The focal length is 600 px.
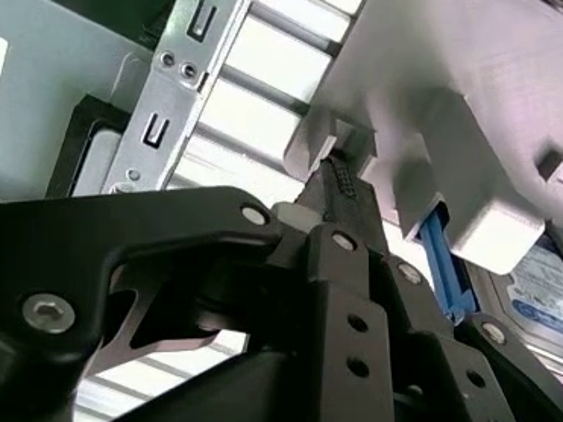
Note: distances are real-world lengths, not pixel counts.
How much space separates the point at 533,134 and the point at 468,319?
26.7cm

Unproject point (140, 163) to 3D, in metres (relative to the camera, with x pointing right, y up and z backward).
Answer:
(-0.045, 0.015, -0.195)

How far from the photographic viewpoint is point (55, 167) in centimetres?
20.0

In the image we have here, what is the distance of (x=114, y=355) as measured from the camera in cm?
9.5

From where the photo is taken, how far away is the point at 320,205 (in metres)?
0.143

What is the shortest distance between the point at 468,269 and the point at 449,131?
0.244 ft

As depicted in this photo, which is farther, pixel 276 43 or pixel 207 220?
pixel 276 43

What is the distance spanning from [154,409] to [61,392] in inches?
0.46

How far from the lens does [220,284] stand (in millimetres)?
109

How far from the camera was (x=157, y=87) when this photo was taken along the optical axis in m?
0.182

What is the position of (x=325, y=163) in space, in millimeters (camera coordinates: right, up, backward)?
(12, 13, -161)

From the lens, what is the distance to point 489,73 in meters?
0.337

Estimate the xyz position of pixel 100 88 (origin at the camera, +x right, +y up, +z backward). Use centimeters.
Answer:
(-5.8, 3.9, -19.6)

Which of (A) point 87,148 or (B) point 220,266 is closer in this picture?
(B) point 220,266

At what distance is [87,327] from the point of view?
7.4 centimetres

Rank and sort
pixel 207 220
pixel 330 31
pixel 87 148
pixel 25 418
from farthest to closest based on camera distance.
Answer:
pixel 330 31, pixel 87 148, pixel 207 220, pixel 25 418

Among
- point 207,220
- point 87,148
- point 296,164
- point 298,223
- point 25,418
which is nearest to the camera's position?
point 25,418

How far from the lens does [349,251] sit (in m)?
0.118

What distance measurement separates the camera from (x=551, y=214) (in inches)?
14.73

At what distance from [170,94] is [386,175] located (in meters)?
0.213

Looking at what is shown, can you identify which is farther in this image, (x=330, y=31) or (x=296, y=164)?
(x=296, y=164)

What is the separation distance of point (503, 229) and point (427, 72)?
141 millimetres

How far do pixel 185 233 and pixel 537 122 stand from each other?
302 millimetres
